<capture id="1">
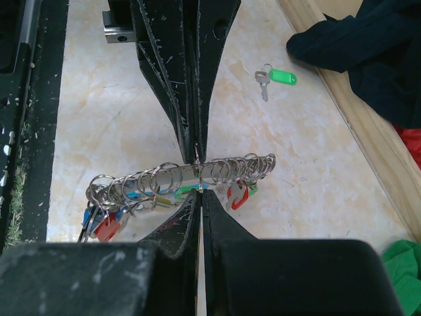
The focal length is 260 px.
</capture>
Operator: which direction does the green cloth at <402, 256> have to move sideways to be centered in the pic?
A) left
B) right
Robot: A
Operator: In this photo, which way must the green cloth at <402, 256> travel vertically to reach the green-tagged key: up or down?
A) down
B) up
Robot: B
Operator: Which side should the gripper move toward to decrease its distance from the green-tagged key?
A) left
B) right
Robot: B
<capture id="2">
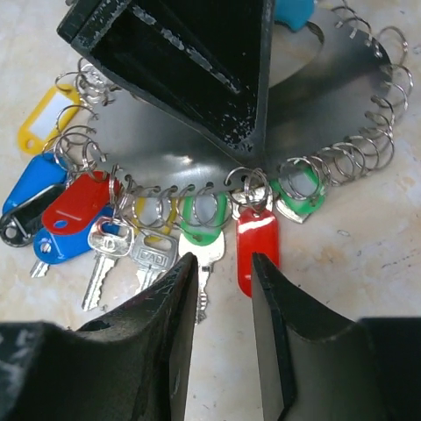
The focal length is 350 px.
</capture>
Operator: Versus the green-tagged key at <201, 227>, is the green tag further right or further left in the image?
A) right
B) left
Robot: A
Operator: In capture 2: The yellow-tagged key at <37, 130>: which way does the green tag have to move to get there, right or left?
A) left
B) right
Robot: A
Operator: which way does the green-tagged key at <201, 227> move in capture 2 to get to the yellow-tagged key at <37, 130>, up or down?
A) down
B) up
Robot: B
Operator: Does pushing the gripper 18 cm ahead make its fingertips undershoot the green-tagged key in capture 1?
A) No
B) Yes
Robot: B
